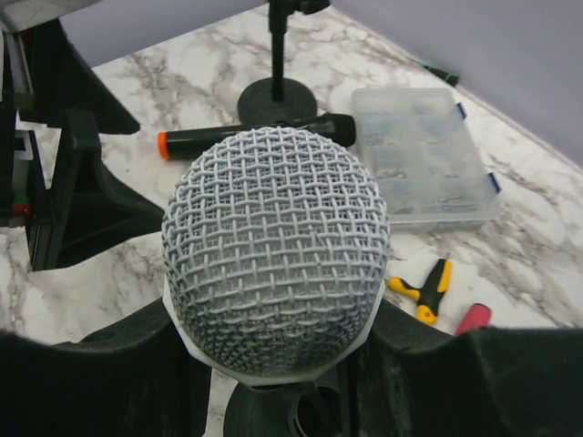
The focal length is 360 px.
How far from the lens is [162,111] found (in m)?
0.495

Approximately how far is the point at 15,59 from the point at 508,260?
445 mm

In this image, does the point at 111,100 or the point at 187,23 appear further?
the point at 187,23

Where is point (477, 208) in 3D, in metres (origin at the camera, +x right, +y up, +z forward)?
(0.198, 0.014, 0.384)

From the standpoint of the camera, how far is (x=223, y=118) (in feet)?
1.613

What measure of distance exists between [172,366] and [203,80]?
52.6cm

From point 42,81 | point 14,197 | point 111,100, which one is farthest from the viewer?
point 111,100

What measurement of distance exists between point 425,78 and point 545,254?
12.39 inches

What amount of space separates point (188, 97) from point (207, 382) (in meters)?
0.480

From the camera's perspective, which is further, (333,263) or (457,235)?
(457,235)

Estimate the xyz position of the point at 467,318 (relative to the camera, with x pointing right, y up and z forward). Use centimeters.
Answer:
(16.6, -9.3, 33.9)

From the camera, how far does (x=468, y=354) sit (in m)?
0.037

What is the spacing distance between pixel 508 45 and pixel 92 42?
61.1cm

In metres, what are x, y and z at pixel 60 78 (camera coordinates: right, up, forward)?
(-0.151, 0.092, 0.228)

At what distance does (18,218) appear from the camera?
0.191 m

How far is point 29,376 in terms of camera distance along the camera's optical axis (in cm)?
4.2

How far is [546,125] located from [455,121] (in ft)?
0.499

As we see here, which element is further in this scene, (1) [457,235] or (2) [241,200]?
(1) [457,235]

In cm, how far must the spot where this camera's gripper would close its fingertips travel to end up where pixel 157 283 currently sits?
25.6

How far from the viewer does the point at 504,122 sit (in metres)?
0.511

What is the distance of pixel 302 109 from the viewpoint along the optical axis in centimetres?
47.8

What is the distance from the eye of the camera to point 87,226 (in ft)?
0.653

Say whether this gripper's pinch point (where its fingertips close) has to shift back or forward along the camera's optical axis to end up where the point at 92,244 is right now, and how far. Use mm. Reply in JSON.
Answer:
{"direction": "forward", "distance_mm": 63}

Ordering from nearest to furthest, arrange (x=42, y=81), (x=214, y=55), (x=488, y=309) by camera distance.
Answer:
(x=42, y=81) < (x=488, y=309) < (x=214, y=55)

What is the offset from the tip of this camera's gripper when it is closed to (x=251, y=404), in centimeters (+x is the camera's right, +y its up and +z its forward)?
(-2.7, -12.5, 12.9)

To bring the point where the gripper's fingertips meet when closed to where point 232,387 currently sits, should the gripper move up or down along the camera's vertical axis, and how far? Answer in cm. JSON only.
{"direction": "down", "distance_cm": 12.7}

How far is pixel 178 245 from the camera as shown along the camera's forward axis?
7.7cm
